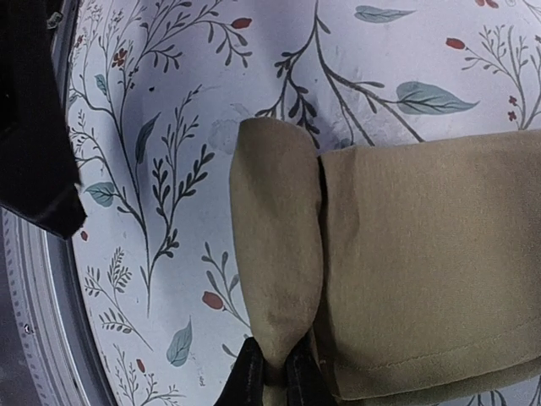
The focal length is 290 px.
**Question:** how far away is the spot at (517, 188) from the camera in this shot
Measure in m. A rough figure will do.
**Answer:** 0.07

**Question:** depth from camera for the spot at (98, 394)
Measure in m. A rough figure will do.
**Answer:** 0.16

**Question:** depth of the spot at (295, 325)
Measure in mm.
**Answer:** 79

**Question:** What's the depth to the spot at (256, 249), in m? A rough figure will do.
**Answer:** 0.09

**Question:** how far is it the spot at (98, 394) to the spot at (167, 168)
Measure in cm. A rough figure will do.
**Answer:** 19

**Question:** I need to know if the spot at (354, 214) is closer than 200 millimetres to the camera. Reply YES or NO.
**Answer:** YES

